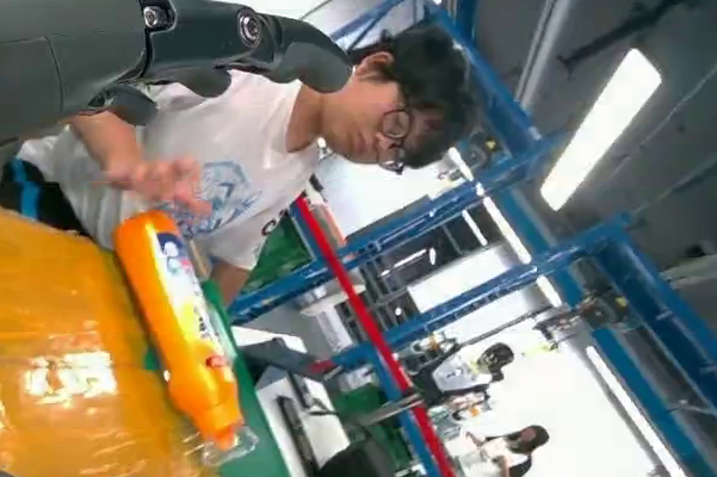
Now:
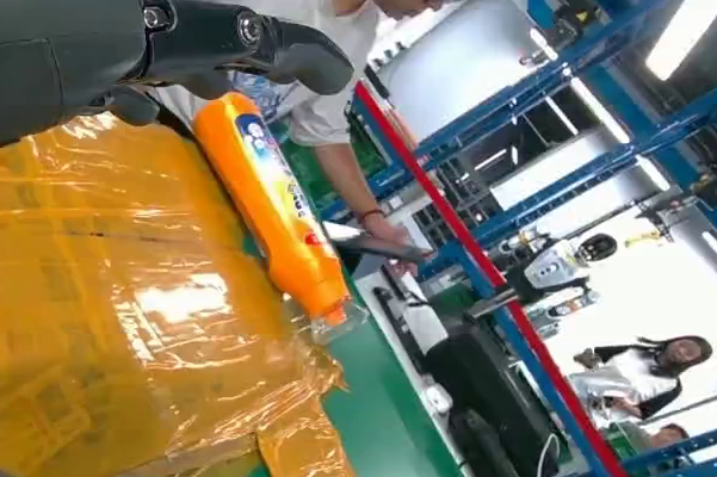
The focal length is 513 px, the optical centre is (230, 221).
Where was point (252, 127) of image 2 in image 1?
[168, 246]
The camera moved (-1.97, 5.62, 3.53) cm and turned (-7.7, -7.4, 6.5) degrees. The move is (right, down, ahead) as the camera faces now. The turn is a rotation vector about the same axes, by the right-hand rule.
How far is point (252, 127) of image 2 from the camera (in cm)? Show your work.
Same point in image 1: (168, 246)
Lens distortion: small
Without the rotation = (168, 246) rotated by (7.7, 7.4, -6.5) degrees = (234, 180)
Disparity in y = 180 - 127 = 53 px
Pixels from centre = 180 - 221 = -41 px
Depth = (focal length * move down - pixels from centre * move ahead) / disparity = (513 * 5.62 - (-41) * 3.53) / 53 = (2883.06 - (-144.73)) / 53 = 3027.79 / 53 = 57.1 cm
